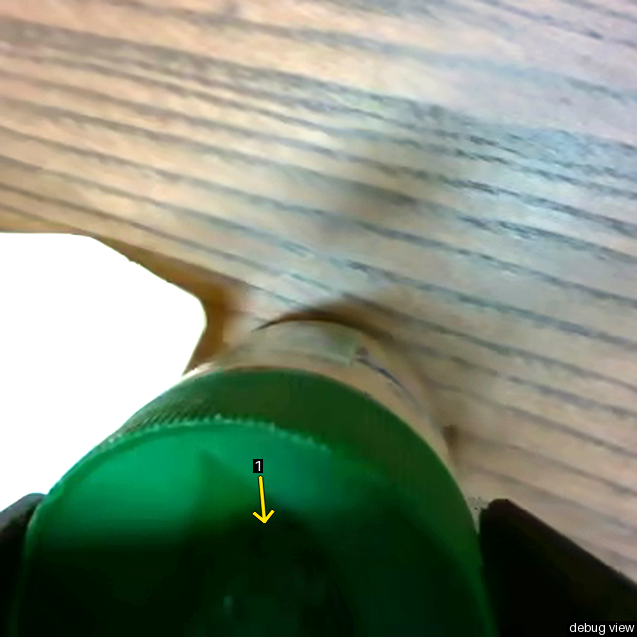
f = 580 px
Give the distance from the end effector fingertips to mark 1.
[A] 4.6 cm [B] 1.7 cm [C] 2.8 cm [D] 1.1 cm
C

